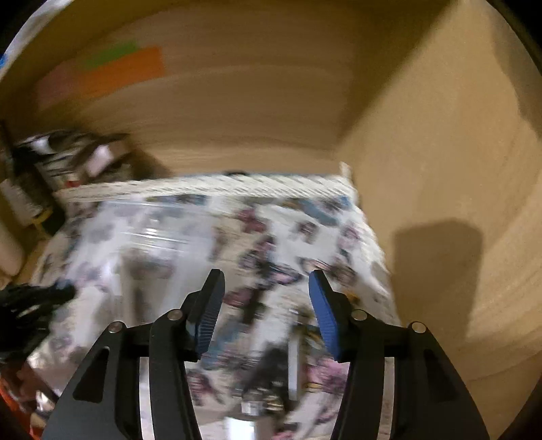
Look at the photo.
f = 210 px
For this image, determine the depth of the box at (152,230). Report lengths in centimetres. If something is missing from the image, reply "N/A".
29.0 cm.
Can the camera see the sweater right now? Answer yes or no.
No.
